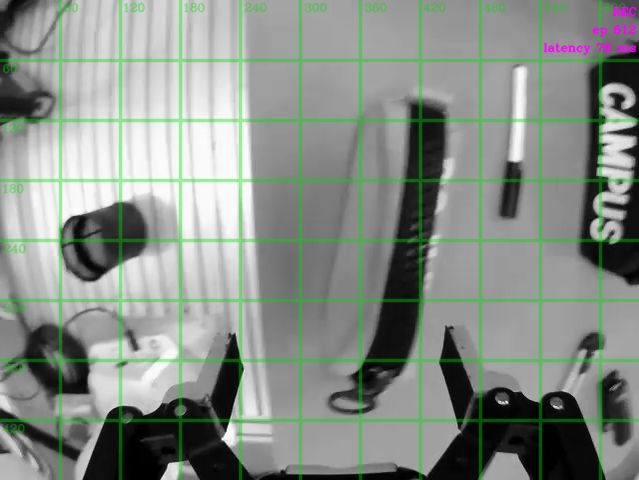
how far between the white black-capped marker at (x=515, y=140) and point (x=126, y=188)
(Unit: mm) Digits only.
471

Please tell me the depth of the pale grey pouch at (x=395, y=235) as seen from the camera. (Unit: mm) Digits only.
221

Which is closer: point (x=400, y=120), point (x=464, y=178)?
point (x=400, y=120)

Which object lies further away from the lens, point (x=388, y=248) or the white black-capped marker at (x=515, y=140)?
white black-capped marker at (x=515, y=140)

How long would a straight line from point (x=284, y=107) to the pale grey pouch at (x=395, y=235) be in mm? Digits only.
146

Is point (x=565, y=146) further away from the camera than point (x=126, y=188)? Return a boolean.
False

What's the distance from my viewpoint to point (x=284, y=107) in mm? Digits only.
284

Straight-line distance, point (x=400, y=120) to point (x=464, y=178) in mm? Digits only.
108

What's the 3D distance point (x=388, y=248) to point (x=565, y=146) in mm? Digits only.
221

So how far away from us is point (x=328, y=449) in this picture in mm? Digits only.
374

